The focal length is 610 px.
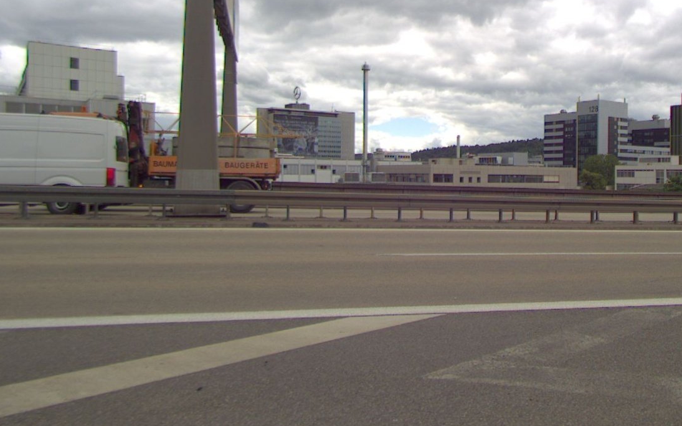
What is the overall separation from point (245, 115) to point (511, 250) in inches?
565

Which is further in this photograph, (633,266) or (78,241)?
(78,241)

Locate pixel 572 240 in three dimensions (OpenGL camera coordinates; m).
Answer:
(4.57, -0.55, -11.63)

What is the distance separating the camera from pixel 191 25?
48.7ft

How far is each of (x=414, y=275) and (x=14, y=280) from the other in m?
4.63

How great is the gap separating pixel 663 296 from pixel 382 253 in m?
4.37

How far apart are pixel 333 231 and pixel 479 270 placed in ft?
15.4

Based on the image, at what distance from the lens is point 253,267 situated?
868 centimetres

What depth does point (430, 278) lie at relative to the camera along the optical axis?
7.95m

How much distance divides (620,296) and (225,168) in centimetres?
1624

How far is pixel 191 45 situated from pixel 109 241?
18.8 ft

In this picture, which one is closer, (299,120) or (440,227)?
(440,227)

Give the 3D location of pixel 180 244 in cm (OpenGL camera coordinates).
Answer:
(-258, -48, -1068)

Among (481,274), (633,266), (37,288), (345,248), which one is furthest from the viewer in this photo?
(345,248)

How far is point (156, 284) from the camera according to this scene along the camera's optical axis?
297 inches

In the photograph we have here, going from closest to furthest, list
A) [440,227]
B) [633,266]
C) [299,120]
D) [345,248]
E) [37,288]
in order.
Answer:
[37,288], [633,266], [345,248], [440,227], [299,120]

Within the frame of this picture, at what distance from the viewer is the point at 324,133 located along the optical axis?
23.0m

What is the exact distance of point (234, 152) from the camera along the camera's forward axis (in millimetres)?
21650

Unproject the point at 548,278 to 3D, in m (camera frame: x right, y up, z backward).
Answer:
(2.73, -0.84, -7.82)

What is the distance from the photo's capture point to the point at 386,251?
1001 cm

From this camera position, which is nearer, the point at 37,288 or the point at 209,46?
the point at 37,288

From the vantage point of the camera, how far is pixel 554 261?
9.15 metres

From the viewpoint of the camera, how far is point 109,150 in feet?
56.2
